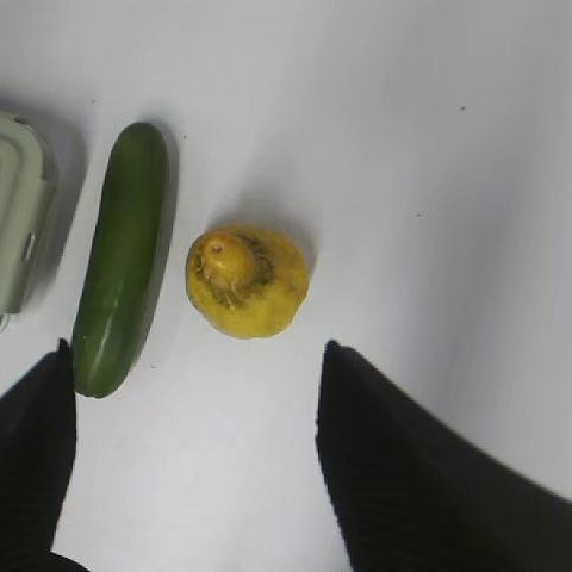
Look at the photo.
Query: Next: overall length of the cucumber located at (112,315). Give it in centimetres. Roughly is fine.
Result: 18 centimetres
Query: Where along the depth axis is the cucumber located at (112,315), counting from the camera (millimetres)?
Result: 359 millimetres
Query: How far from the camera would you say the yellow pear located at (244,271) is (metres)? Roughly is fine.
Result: 0.31 metres
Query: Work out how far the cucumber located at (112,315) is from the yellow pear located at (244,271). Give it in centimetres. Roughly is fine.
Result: 10 centimetres
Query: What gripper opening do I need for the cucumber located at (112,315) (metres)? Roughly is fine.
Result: 0.04 metres
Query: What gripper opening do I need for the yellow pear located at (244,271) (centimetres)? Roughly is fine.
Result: 7 centimetres
